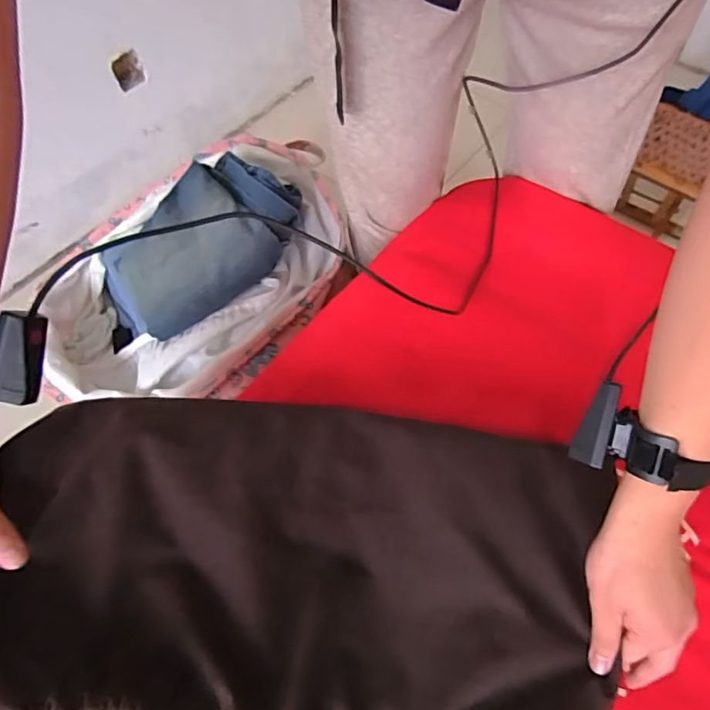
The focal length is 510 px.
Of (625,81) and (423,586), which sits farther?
(625,81)

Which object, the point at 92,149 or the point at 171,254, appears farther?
the point at 92,149

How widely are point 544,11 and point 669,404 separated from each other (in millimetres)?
461

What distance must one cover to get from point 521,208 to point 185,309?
1.670ft

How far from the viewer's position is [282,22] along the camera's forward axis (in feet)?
5.658

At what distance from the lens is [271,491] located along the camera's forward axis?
0.481m

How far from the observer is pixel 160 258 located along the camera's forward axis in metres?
0.808

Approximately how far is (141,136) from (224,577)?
134.4 centimetres

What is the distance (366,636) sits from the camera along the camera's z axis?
0.423 m

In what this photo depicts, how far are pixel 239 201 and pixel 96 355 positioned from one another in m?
0.368

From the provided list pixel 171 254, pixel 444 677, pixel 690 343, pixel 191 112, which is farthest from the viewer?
pixel 191 112

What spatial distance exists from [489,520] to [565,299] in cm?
34.8

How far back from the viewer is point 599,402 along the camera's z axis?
0.384m

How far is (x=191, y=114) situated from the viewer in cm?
153.7

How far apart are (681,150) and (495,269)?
2.383ft

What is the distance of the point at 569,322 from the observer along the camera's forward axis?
2.110 feet

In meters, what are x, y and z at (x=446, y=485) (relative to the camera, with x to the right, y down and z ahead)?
(0.090, 0.127, 0.476)

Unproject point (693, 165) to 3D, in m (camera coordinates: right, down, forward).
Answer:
(0.732, -0.405, 1.049)

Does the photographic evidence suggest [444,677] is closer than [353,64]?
Yes

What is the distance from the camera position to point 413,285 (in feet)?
2.228

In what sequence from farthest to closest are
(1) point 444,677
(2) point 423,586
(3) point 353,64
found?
(3) point 353,64
(2) point 423,586
(1) point 444,677

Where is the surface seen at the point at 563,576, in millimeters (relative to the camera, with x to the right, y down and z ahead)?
(183, 195, 413)

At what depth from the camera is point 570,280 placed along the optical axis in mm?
667
